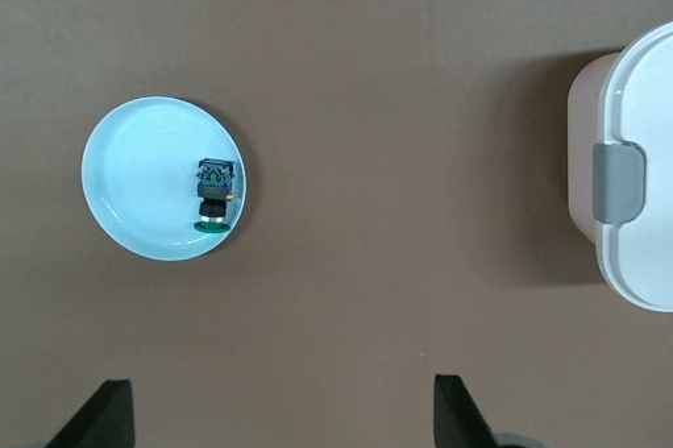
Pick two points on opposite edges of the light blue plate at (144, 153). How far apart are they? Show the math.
True size ≈ 18.3 cm
Edges: (163, 98), (163, 258)
Size in pixels = 258 - 98 = 160 px
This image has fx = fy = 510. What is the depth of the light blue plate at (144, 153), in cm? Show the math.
Depth = focal length * true size / size in pixels = 510 * 18.3 / 160 = 58.3 cm
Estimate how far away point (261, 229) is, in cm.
58.9
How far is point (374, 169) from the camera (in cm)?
56.4
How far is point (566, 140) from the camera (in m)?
0.543
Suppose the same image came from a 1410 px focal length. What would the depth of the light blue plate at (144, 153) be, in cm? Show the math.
Depth = focal length * true size / size in pixels = 1410 * 18.3 / 160 = 161.3 cm
